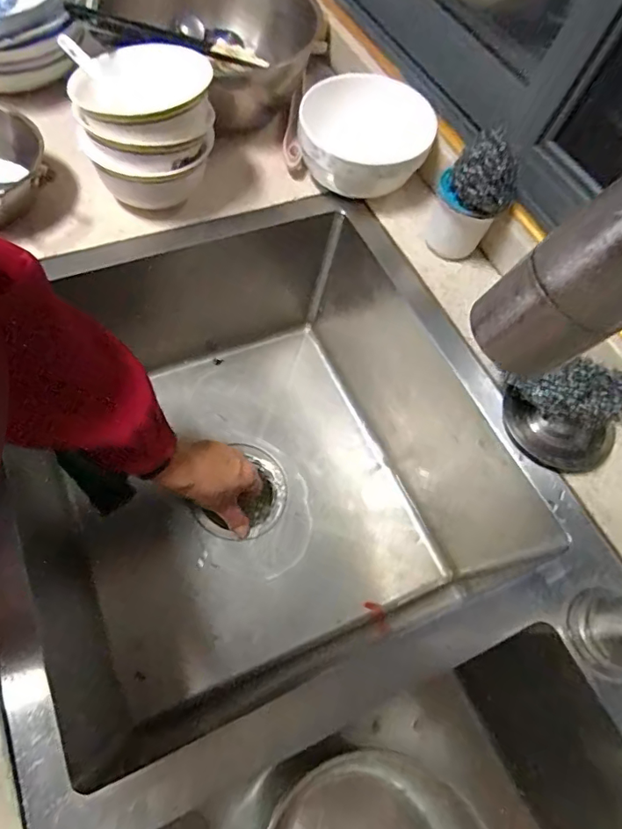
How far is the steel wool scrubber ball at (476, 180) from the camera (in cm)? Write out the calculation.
Edge pixels: (452, 201), (512, 149)
True span ≈ 6.6 cm
Span in pixels = √((512 − 452)² + (201 − 149)²) = 79 px
Focal length ≈ 490 px
Depth = focal length × true span / span in pixels = 490 × 6.6 / 79 = 40.9 cm
